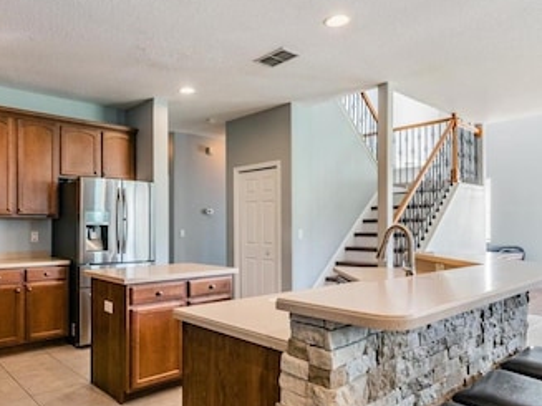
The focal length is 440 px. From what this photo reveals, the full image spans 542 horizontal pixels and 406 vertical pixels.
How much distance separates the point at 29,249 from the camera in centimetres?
442

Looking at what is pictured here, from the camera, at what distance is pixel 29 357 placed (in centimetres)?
373

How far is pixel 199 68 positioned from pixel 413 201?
13.3 feet

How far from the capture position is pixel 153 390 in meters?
3.07

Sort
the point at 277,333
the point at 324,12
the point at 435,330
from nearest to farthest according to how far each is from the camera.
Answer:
the point at 277,333 < the point at 435,330 < the point at 324,12

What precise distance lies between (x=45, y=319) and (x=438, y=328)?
3.59 m

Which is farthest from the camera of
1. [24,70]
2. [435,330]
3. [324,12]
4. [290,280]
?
[290,280]

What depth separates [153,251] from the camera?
4734 mm

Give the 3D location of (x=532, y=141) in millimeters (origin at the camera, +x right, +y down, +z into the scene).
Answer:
(4939, -1152, 9444)

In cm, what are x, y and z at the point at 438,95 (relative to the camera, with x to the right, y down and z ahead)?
(186, -123, 548)

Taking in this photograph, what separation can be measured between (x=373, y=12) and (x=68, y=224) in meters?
3.30

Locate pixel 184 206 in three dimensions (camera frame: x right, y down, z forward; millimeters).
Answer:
(-1455, 65, 7015)

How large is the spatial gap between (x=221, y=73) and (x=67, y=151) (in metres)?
1.84

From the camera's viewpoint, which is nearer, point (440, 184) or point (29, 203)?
point (29, 203)

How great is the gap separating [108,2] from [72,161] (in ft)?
7.35

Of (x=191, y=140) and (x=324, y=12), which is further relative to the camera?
(x=191, y=140)

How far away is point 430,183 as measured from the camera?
6.76 metres

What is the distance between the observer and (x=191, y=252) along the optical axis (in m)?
7.04

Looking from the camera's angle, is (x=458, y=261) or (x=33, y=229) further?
(x=33, y=229)

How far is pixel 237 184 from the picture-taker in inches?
240

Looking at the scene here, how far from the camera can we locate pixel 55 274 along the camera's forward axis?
4.03 meters

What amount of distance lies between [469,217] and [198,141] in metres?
4.30

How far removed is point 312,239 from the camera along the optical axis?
227 inches
